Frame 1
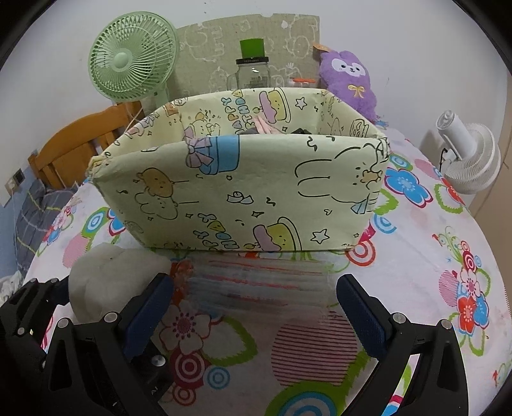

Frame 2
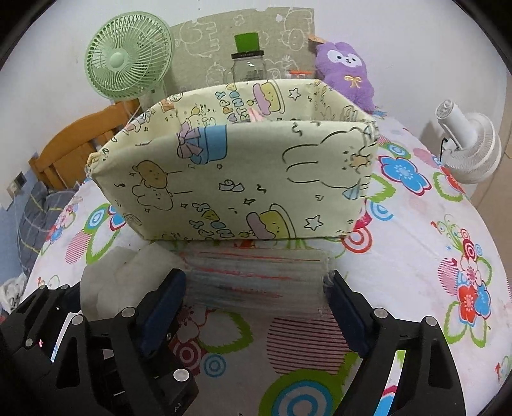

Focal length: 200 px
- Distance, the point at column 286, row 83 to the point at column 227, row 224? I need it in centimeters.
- 17 cm
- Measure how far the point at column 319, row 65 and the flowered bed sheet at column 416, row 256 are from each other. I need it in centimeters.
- 46 cm
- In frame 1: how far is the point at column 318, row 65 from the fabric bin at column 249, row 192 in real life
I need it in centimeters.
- 54 cm
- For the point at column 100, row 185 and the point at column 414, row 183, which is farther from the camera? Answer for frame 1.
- The point at column 414, row 183
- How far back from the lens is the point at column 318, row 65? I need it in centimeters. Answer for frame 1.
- 40 cm
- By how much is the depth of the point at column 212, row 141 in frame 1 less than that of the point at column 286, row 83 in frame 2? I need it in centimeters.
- 10 cm
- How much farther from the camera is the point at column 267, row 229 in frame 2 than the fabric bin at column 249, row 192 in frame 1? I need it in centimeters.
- 4 cm
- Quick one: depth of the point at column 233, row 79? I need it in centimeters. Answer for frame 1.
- 44 cm
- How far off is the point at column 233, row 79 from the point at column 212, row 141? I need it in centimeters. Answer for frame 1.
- 50 cm
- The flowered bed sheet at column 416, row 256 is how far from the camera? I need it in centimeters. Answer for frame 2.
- 13 cm
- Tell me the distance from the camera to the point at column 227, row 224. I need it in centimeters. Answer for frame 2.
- 14 cm
